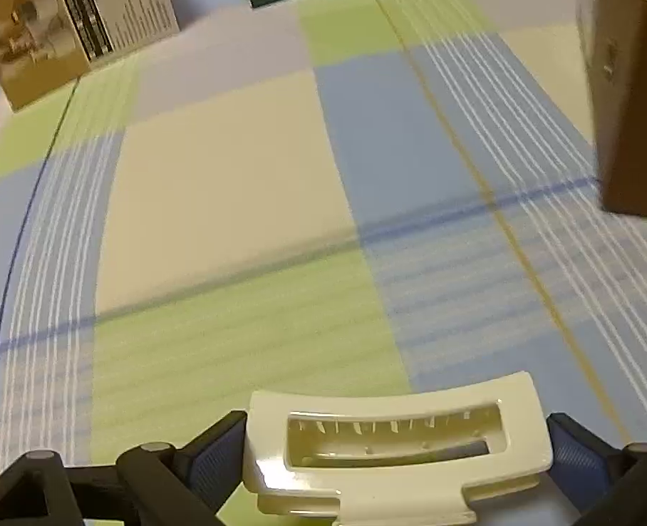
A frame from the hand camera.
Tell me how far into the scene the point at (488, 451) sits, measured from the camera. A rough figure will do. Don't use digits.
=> Five inches
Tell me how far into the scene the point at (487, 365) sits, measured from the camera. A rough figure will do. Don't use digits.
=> Eight inches
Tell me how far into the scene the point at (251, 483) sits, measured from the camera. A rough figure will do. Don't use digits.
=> Five inches
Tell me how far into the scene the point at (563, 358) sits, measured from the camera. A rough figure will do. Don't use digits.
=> Eight inches
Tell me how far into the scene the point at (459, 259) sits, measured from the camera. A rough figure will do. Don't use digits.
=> Ten inches
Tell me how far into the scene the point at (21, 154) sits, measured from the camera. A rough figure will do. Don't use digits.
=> Fifteen inches
